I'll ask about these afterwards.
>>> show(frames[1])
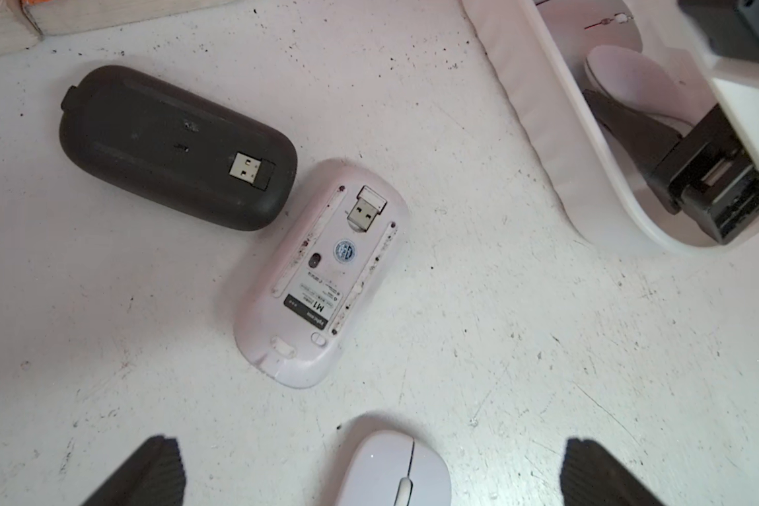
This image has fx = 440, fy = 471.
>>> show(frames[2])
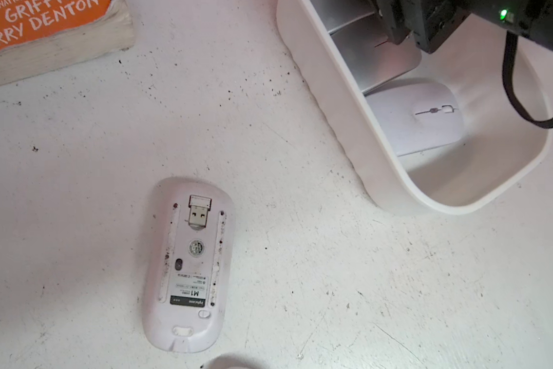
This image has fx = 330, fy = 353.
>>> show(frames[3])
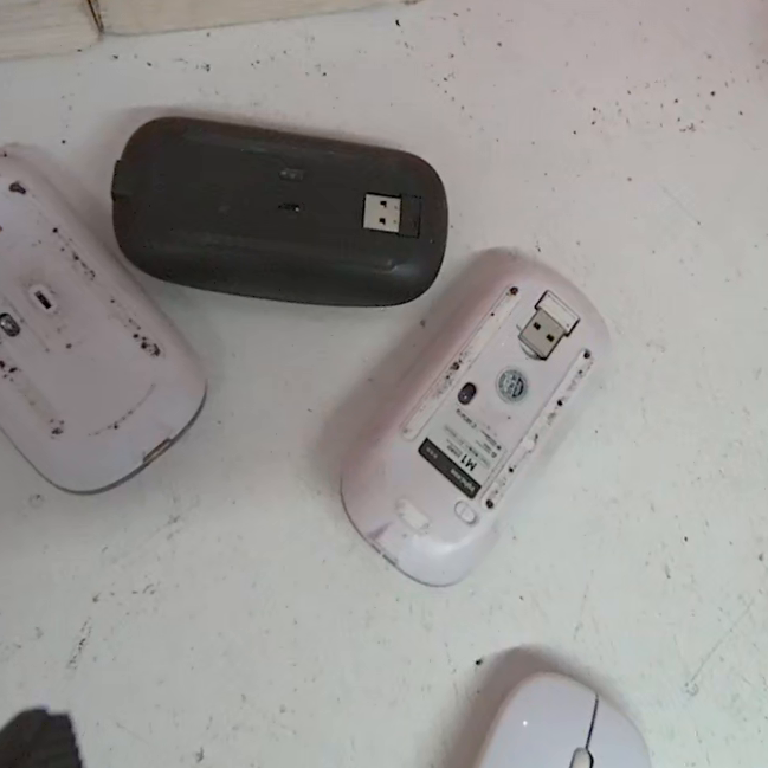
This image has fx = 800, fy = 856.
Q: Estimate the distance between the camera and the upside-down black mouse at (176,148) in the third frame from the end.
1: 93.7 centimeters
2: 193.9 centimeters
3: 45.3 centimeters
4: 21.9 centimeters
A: 4: 21.9 centimeters
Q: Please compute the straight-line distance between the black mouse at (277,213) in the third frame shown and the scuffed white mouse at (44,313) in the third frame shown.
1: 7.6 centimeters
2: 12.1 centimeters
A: 1: 7.6 centimeters
